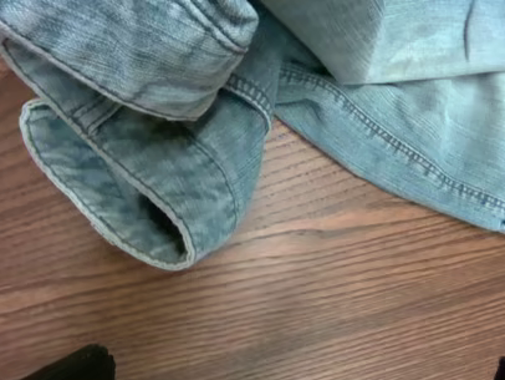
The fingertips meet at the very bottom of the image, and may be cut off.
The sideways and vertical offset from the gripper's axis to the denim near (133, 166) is 8.2 cm to the left and 1.3 cm up.
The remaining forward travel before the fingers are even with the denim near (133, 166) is 11.4 cm.
